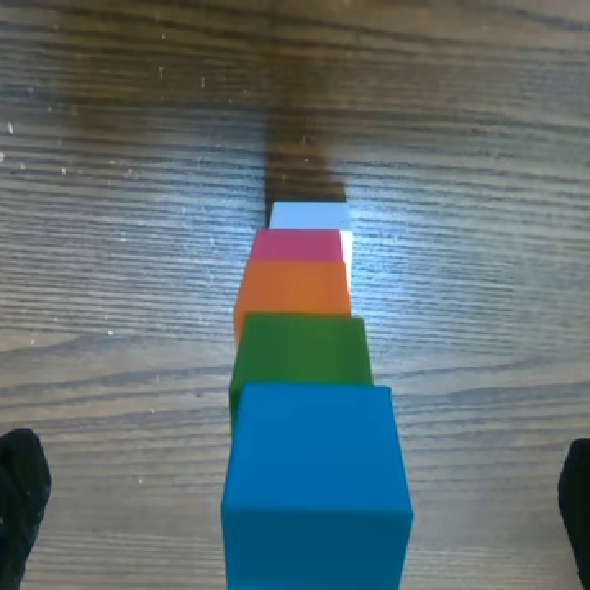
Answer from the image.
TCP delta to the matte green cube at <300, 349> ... Left by 0.1 centimetres; up by 1.4 centimetres; forward by 1.8 centimetres.
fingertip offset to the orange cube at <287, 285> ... Left by 0.4 centimetres; up by 1.7 centimetres; forward by 3.9 centimetres.
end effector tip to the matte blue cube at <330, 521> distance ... 2.0 centimetres.
